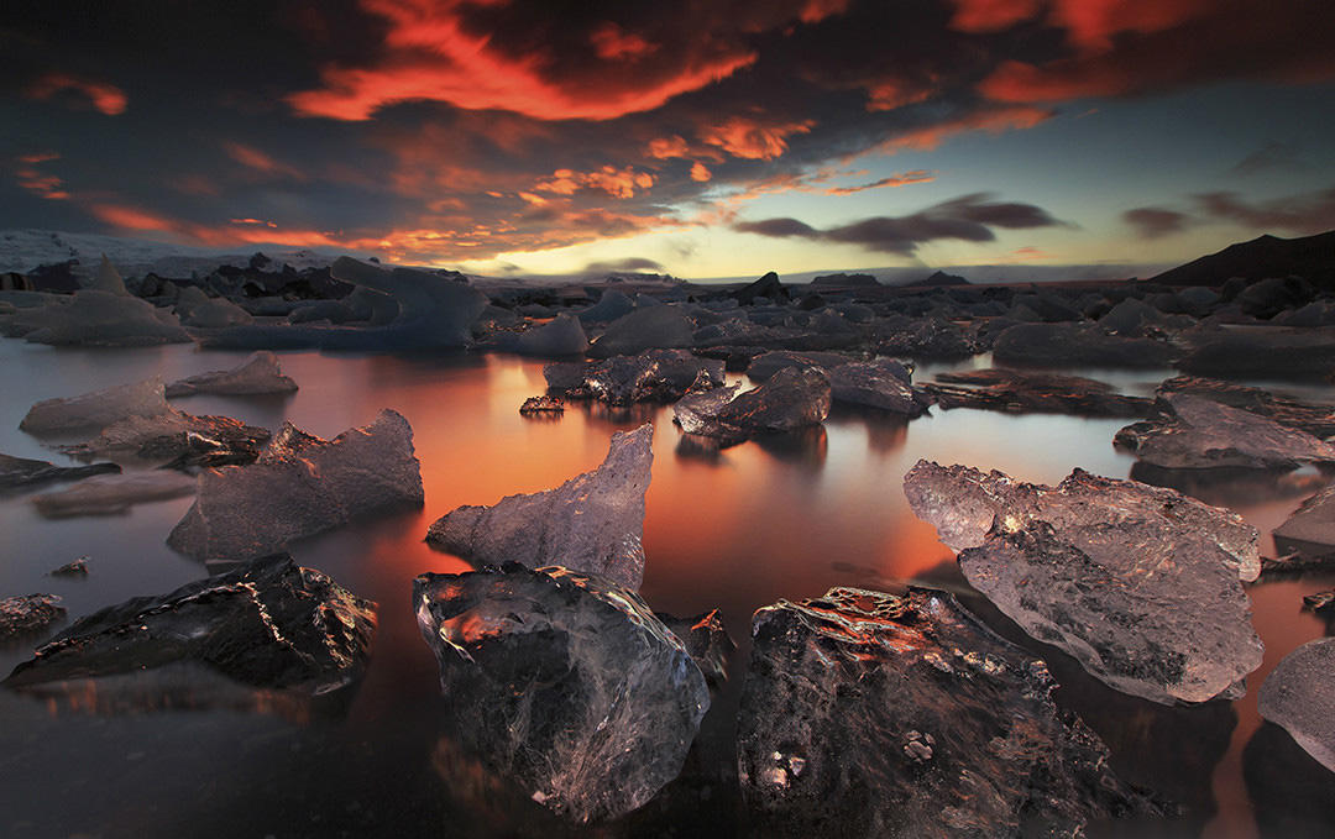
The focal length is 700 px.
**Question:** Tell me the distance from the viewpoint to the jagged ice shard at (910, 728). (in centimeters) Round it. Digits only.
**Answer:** 115

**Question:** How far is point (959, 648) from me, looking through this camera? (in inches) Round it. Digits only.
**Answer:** 51

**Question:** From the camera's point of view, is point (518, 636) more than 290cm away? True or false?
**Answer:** false

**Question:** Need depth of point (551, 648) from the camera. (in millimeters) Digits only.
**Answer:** 1195

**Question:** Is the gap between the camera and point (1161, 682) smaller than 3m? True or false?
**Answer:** true

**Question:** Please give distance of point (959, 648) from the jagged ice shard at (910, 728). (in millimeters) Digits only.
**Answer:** 216

